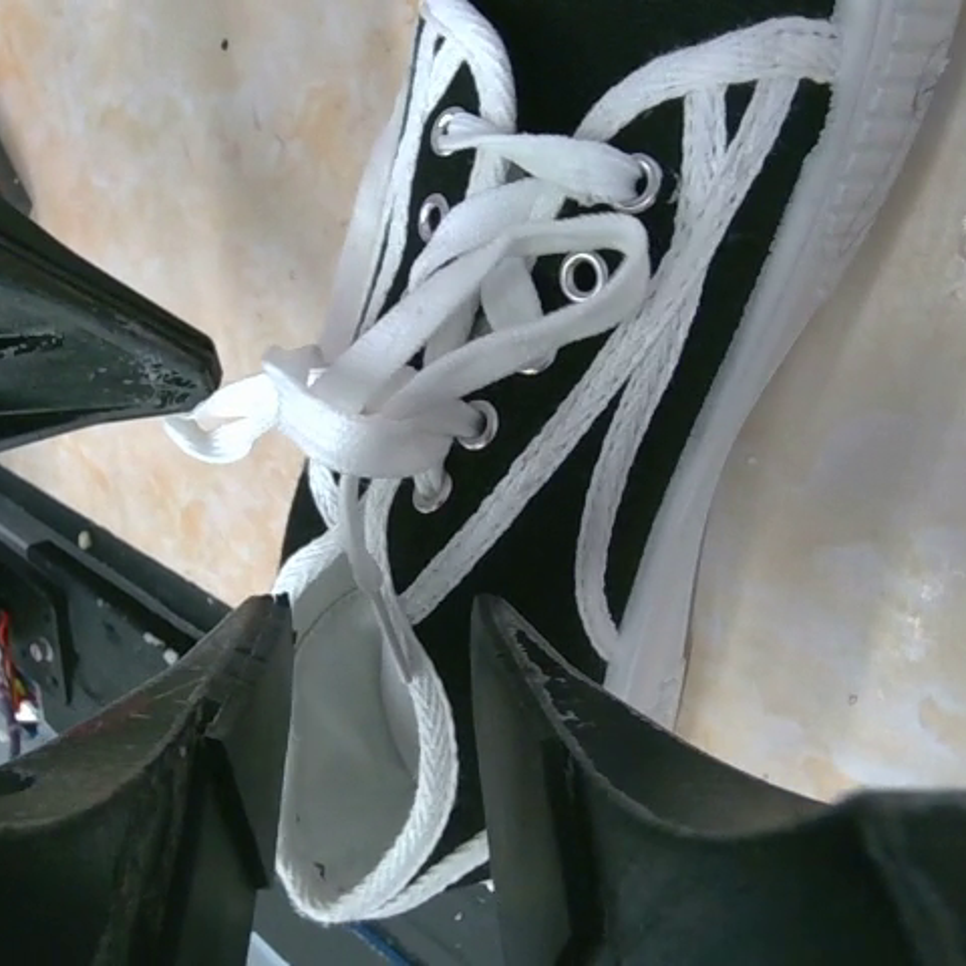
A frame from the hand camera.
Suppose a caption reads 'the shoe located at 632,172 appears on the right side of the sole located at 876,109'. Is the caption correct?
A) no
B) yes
A) no

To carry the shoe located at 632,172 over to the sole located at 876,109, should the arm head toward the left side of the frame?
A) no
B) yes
A) no

